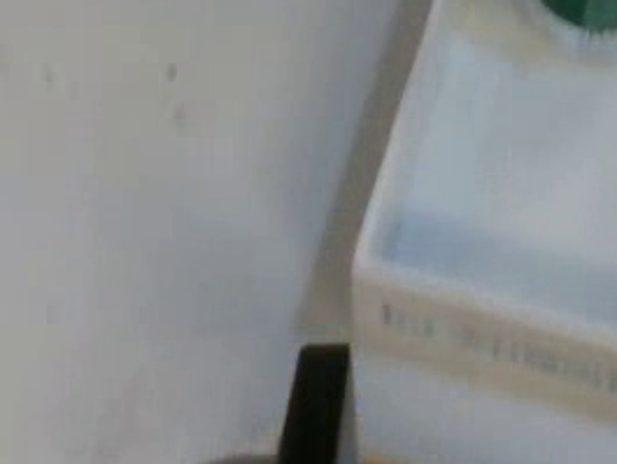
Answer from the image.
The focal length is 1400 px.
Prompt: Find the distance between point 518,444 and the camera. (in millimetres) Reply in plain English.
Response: The distance from the camera to point 518,444 is 486mm.

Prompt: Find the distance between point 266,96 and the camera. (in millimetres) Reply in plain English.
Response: The distance from the camera to point 266,96 is 532mm.

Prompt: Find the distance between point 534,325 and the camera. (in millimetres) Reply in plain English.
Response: The distance from the camera to point 534,325 is 422mm.

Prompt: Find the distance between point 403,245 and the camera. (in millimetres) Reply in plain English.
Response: The distance from the camera to point 403,245 is 508mm.

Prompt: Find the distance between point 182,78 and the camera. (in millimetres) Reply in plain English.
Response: The distance from the camera to point 182,78 is 536mm.

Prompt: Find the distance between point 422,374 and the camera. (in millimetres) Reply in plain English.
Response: The distance from the camera to point 422,374 is 495mm.

